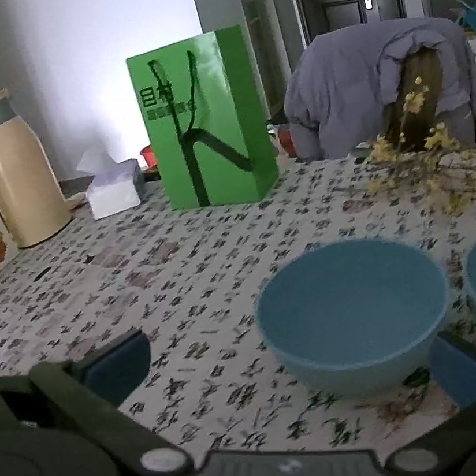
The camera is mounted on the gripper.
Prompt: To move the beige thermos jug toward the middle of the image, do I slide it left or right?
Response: Right

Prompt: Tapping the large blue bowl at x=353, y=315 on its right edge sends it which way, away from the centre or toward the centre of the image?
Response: Toward the centre

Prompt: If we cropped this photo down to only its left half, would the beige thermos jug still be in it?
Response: Yes

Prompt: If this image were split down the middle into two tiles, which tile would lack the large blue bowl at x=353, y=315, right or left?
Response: Left

